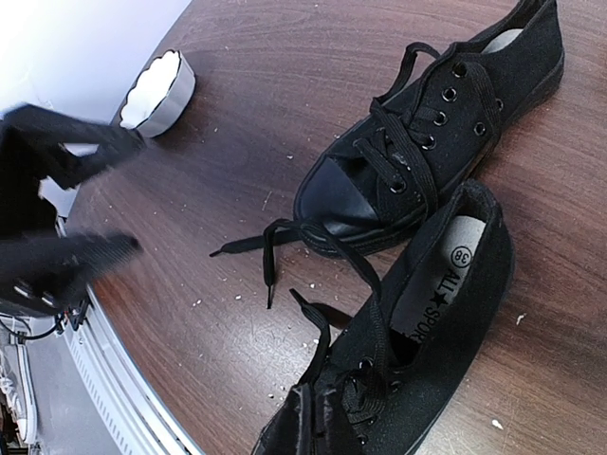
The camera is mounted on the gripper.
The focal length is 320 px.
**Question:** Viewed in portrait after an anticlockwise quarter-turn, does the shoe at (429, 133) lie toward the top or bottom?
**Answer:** Top.

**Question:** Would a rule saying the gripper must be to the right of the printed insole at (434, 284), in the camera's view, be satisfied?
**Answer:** No.

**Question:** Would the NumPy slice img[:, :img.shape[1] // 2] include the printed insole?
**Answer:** No.

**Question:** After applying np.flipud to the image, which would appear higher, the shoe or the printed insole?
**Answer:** The printed insole.

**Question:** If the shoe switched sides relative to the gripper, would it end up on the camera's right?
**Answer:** No.

